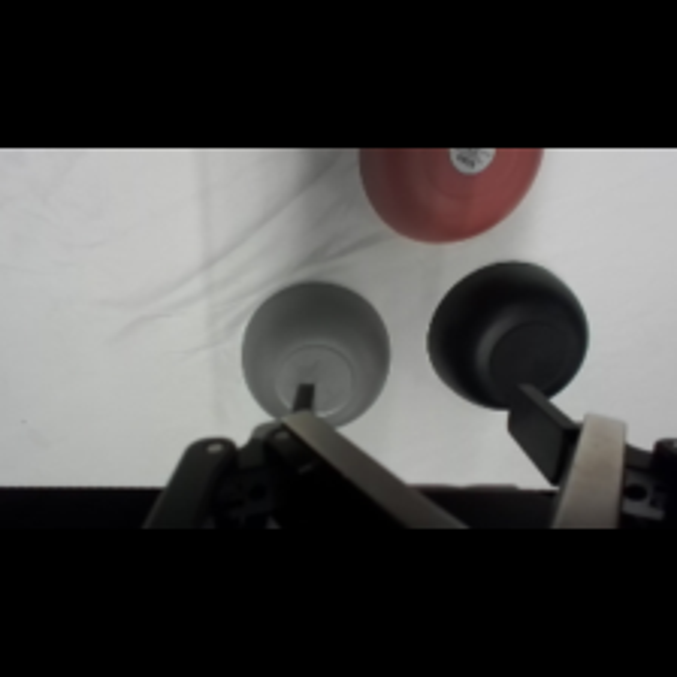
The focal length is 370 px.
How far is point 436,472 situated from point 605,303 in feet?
0.991

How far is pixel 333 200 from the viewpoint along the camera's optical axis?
381 millimetres

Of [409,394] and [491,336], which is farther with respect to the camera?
[409,394]

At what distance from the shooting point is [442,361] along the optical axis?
429mm

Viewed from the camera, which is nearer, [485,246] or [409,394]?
[485,246]

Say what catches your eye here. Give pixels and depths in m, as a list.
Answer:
- red bowl (448, 185): 0.338 m
- grey bowl (315, 352): 0.370 m
- black bowl (506, 336): 0.385 m

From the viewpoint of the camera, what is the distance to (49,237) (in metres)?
0.379

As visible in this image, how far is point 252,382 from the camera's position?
1.303ft

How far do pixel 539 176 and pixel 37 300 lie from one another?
21.86 inches

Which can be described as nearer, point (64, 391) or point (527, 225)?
point (527, 225)

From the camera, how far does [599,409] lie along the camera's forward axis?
0.488 meters

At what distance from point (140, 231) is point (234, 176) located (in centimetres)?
11.4

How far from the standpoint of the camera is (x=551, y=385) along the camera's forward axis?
1.315ft

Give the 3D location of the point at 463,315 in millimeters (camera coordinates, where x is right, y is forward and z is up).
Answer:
(136, 401, 30)

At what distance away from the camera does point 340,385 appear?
0.382 metres

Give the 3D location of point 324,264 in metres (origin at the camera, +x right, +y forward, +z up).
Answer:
(-0.016, 0.403, 0.087)

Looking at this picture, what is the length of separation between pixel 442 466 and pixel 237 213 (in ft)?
1.365

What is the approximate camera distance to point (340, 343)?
377mm
